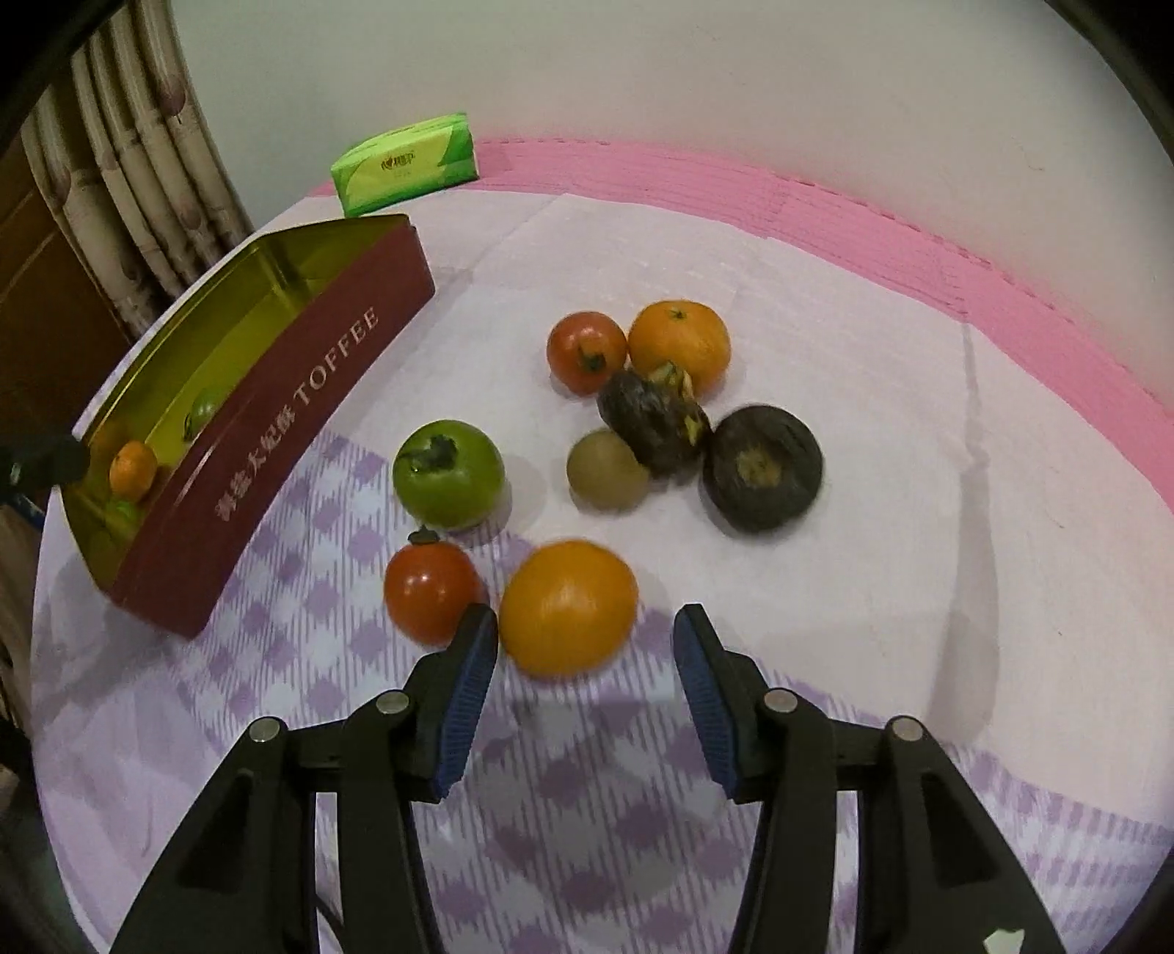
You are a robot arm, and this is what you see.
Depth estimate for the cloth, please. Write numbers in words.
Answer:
four inches
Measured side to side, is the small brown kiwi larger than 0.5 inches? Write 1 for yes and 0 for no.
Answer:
1
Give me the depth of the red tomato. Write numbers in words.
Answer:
four inches
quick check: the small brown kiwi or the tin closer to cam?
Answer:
the small brown kiwi
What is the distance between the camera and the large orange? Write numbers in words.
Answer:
four inches
